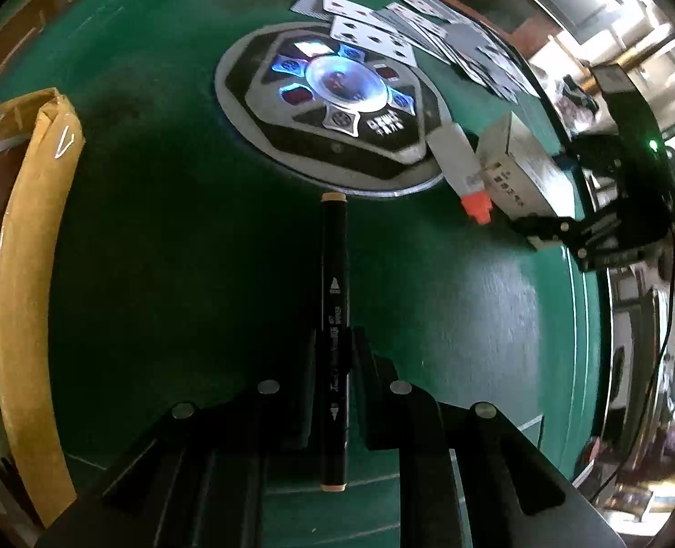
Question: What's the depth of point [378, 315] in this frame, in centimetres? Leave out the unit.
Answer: 14.4

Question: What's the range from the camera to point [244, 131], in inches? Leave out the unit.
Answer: 5.5

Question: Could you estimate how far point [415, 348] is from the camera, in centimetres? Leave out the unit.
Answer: 14.7

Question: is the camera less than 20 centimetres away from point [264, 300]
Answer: yes

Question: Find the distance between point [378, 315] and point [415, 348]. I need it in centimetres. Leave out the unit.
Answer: 2.9

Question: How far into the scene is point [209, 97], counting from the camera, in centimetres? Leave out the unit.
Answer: 13.6

